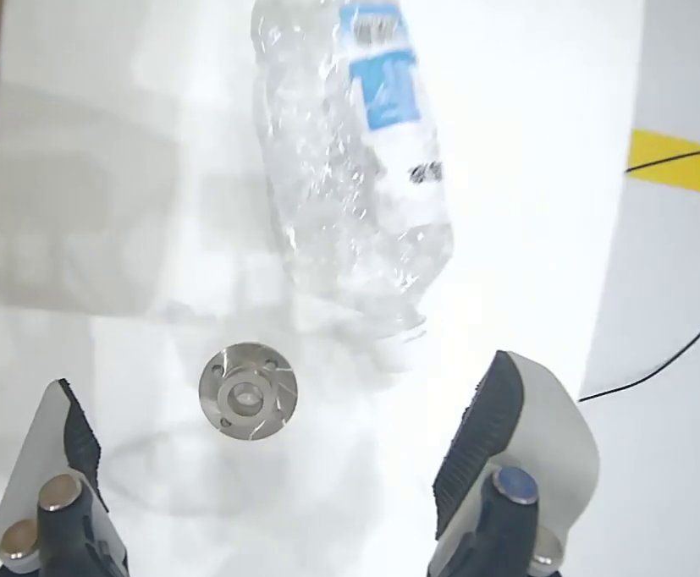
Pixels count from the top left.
| depth reading for the spot at (152, 191) | 8.8in |
| measured depth of the spot at (487, 244) | 9.8in |
| the round metal flange near (249, 390) depth (from camera) | 9.0in |
| the spot at (149, 495) camera distance | 8.9in |
| the spot at (351, 406) z distance from camera | 9.5in |
